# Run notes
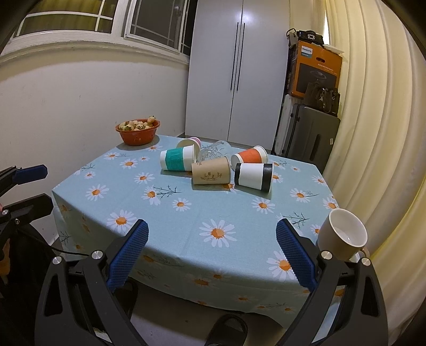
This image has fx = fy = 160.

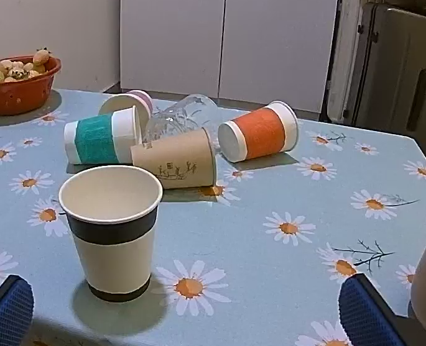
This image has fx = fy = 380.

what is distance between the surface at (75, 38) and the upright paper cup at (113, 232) roughly 1.398 m
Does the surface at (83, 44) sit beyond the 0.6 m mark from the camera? yes
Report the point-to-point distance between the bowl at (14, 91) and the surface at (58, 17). roughly 0.852 m
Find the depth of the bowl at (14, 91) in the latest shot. roughly 0.559 m
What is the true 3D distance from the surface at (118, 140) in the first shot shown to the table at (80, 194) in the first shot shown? roughly 0.696 m
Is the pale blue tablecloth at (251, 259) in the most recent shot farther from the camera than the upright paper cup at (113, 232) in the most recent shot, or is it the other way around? the pale blue tablecloth
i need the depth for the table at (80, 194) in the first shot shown roughly 0.311 m
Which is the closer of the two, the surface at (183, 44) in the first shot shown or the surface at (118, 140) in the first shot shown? the surface at (118, 140) in the first shot shown
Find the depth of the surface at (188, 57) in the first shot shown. roughly 1.424 m
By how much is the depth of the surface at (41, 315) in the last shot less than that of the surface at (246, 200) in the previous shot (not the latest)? 0.100 m
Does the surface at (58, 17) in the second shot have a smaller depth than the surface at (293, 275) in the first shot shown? no
